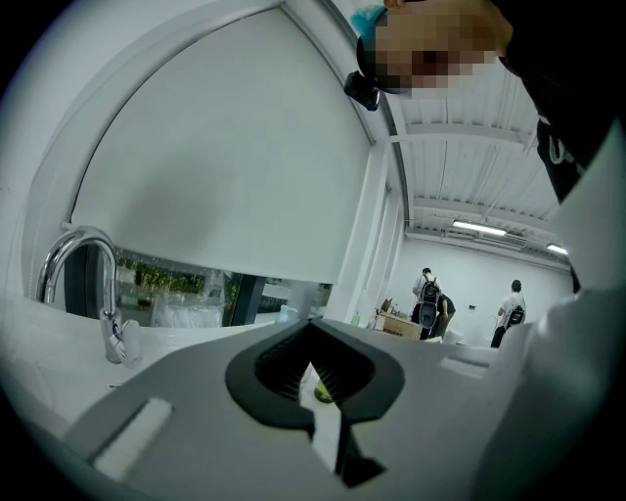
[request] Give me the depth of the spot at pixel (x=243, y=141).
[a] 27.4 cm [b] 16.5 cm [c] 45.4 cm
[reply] [c] 45.4 cm
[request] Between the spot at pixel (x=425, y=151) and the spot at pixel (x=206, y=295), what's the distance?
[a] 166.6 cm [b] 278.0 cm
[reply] [b] 278.0 cm
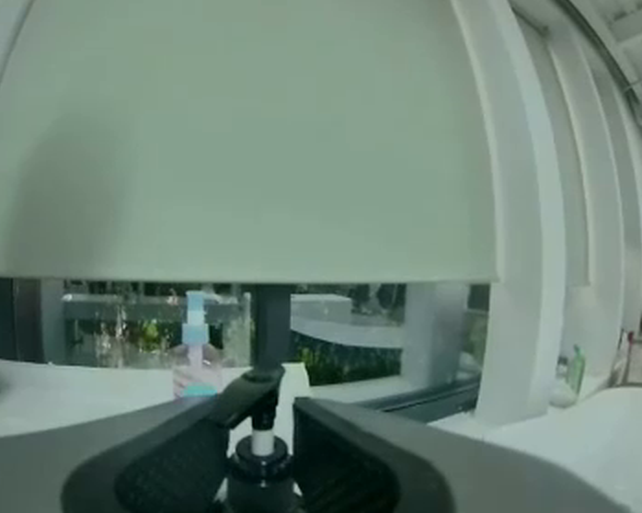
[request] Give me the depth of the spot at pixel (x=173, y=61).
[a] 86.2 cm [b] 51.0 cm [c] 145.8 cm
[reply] [b] 51.0 cm
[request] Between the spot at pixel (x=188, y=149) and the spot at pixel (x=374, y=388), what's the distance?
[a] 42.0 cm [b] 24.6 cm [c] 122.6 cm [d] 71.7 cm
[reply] [c] 122.6 cm
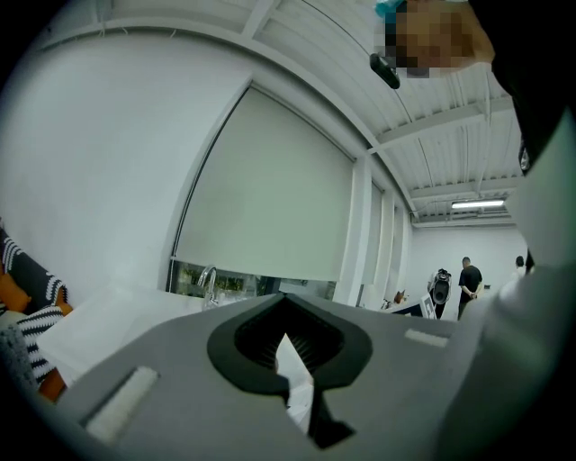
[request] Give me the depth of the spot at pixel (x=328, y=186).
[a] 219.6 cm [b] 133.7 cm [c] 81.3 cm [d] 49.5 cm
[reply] [b] 133.7 cm
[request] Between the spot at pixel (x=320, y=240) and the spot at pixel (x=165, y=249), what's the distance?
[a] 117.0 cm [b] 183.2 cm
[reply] [a] 117.0 cm
